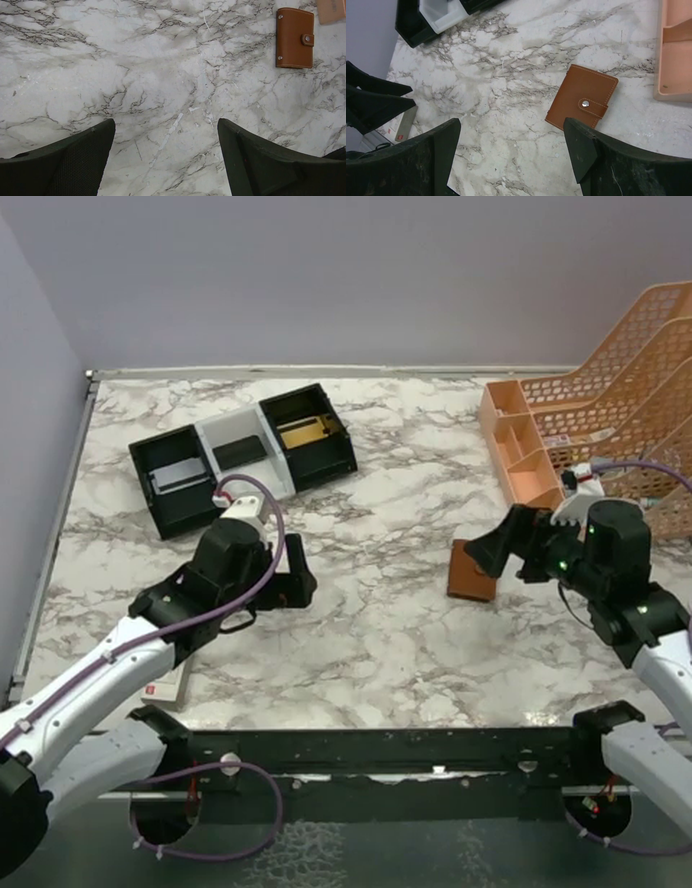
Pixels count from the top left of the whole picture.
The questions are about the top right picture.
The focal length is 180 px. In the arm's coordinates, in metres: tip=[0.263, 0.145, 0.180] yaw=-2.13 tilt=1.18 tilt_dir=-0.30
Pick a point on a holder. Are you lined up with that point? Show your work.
Holder: pixel (583, 97)
Going straight down, the gripper lands at: (568, 130)
Gap right in the picture ≈ 0.030 m
Gap up in the picture ≈ 0.047 m
Picture right, in the arm's axes = (cos(yaw), sin(yaw)) = (cos(-2.13), sin(-2.13)) = (-0.531, -0.848)
Picture up, in the arm's axes = (-sin(yaw), cos(yaw)) = (0.848, -0.531)
Move = gap right · picture right + gap up · picture up = 0.030 · (-0.531, -0.848) + 0.047 · (0.848, -0.531) = (0.024, -0.050) m
New position = tip + move = (0.263, 0.145) + (0.024, -0.050) = (0.287, 0.095) m
Length of the move = √(0.024² + (-0.050)²) = 0.055 m
Lined up (within 0.02 m)? 0.055 ≥ 0.02, so no
